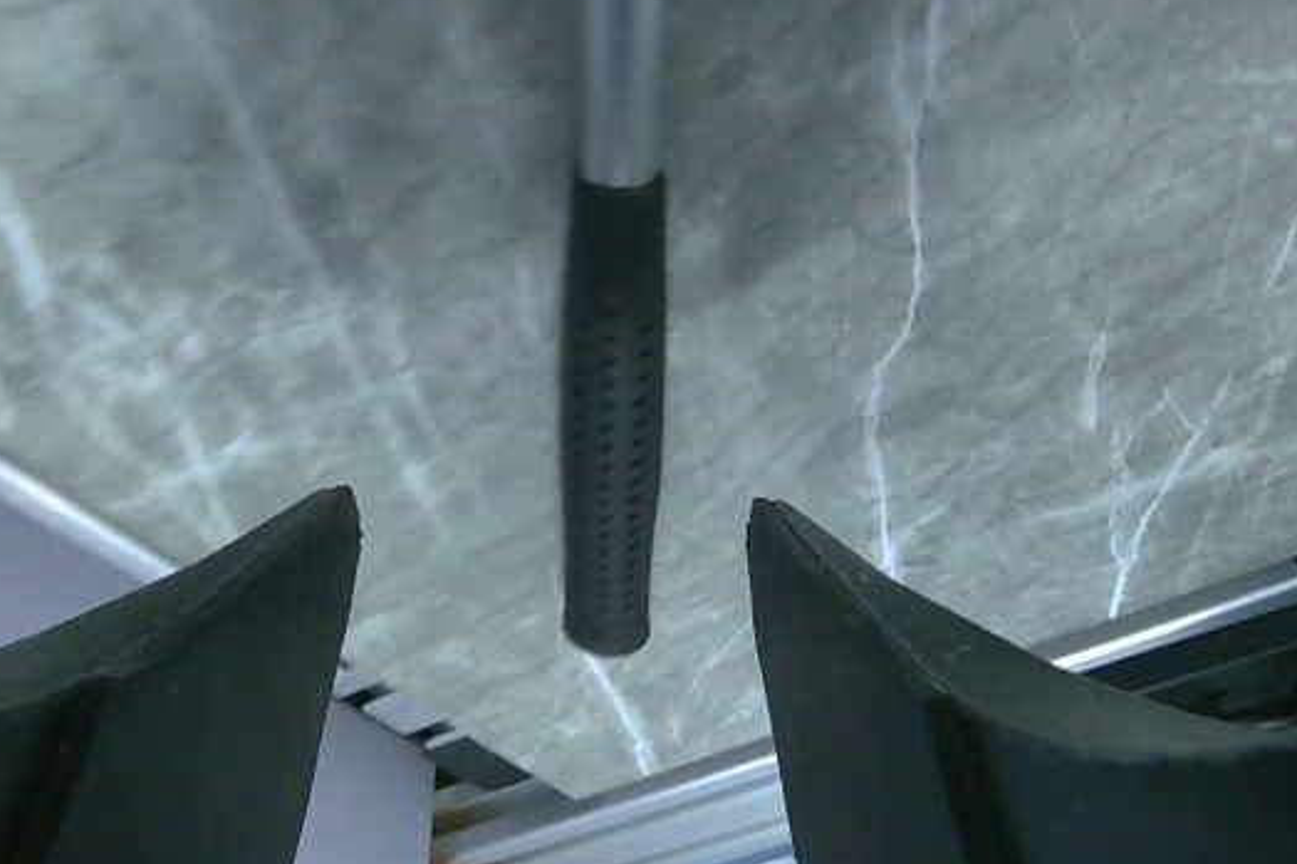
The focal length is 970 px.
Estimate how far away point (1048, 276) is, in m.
0.17
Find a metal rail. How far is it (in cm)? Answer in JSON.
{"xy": [733, 793], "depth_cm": 31.2}
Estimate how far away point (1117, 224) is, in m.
0.17
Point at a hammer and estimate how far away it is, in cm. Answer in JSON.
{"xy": [615, 409], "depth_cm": 17.5}
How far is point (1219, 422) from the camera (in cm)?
20.3
